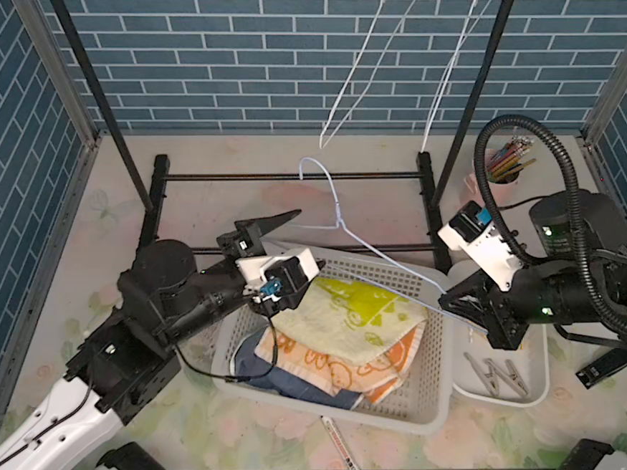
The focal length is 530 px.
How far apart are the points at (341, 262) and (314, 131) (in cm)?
45.5
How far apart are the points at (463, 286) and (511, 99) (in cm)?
73.4
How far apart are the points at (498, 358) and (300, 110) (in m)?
0.670
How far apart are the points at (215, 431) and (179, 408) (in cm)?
7.3
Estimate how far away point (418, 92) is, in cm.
118.7
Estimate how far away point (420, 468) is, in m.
0.791
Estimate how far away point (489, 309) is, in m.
0.532
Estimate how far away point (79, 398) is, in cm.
47.9
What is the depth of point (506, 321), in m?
0.540
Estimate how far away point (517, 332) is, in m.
0.548
